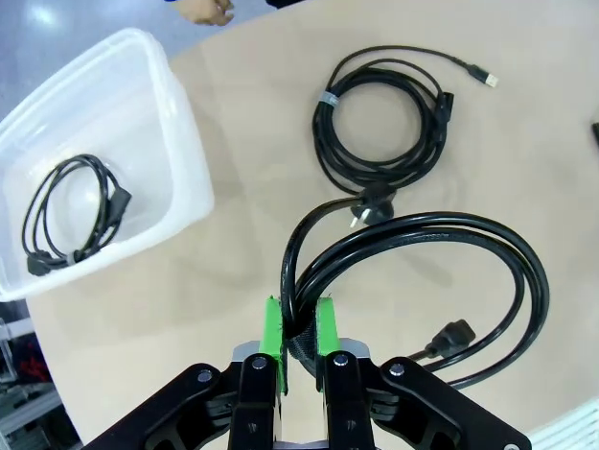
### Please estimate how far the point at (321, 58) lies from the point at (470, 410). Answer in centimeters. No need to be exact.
37

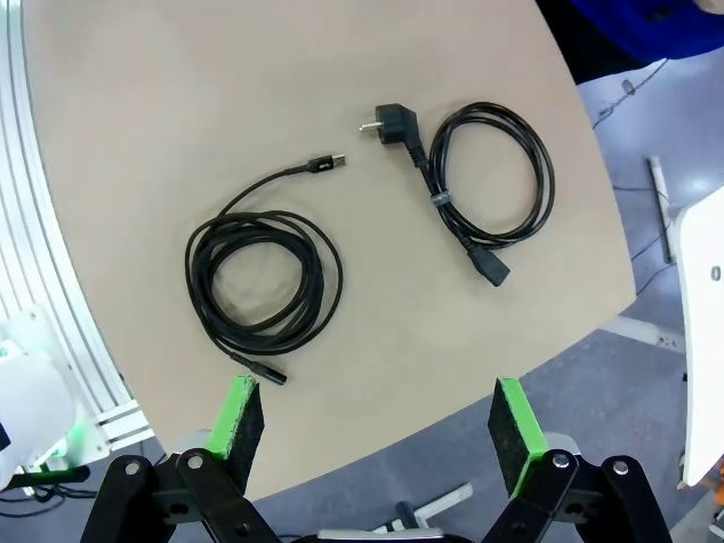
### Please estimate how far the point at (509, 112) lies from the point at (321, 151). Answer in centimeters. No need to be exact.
21

